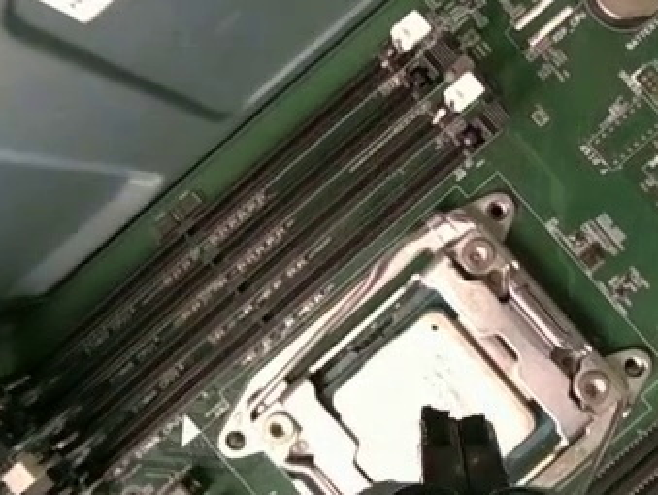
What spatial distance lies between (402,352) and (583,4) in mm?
107

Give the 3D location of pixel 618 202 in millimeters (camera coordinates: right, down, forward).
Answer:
(79, -12, 203)

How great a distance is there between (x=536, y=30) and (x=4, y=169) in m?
0.138

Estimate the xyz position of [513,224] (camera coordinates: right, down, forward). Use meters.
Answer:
(0.050, -0.006, 0.207)

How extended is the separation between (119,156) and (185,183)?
0.148ft

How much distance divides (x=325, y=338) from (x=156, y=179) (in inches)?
2.44

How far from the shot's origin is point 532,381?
0.658ft

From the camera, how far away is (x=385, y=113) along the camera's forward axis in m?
0.205

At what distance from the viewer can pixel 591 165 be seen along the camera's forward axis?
203mm

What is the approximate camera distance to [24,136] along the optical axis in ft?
0.433

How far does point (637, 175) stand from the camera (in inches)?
7.96

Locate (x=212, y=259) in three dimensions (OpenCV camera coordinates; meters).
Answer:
(-0.031, 0.003, 0.213)

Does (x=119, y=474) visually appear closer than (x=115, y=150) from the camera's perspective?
No

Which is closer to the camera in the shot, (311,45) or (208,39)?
(208,39)

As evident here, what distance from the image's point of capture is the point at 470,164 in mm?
207

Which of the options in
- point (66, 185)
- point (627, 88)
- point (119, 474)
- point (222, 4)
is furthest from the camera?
point (119, 474)

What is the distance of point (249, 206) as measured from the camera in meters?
0.215

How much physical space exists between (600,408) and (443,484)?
0.301ft

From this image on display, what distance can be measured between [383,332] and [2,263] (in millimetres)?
94

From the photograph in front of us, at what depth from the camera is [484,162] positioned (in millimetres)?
207

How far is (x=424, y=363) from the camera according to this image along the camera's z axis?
0.668ft

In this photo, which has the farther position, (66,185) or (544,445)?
(544,445)

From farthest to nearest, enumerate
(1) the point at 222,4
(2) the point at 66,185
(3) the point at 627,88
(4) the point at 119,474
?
1. (4) the point at 119,474
2. (3) the point at 627,88
3. (2) the point at 66,185
4. (1) the point at 222,4
